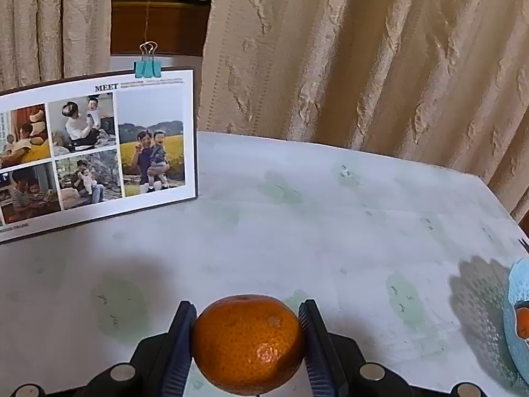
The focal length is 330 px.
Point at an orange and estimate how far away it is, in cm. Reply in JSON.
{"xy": [246, 339], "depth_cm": 9.4}
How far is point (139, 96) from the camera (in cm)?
28.4
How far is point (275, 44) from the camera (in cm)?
55.0
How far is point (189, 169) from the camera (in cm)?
34.4
